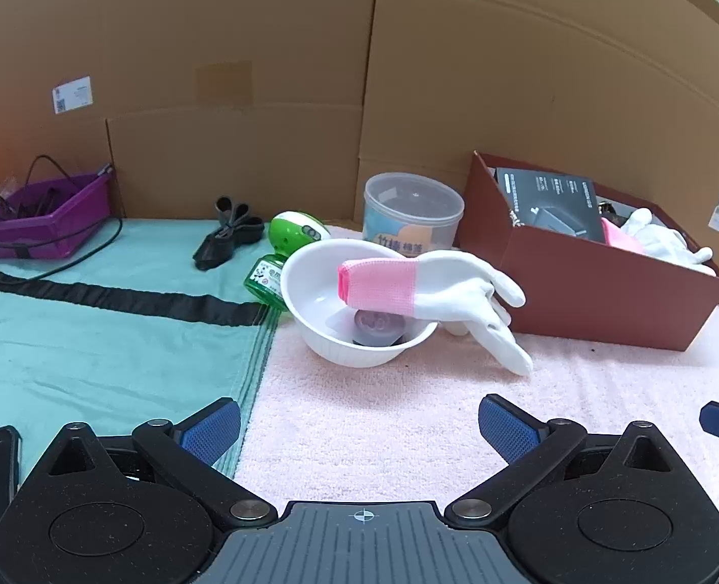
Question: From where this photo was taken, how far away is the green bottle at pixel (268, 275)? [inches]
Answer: 11.6 inches

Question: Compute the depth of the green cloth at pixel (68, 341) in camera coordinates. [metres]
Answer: 0.267 metres

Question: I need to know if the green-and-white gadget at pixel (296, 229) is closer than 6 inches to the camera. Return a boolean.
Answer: false

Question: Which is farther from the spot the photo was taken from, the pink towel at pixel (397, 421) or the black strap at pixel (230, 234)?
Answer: the black strap

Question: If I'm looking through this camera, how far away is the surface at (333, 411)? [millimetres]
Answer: 242 millimetres

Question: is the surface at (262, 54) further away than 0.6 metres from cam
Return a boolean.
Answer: false

